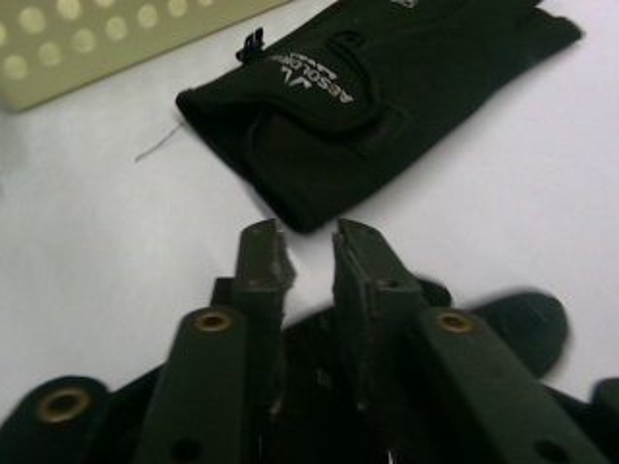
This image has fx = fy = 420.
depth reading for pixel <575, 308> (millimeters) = 144
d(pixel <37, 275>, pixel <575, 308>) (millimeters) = 183
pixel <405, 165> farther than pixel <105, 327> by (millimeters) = 28
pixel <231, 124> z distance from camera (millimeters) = 166
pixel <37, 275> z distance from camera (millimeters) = 141
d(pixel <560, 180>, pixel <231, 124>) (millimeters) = 130
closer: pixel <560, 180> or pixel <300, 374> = pixel <300, 374>
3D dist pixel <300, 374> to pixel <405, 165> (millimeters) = 93
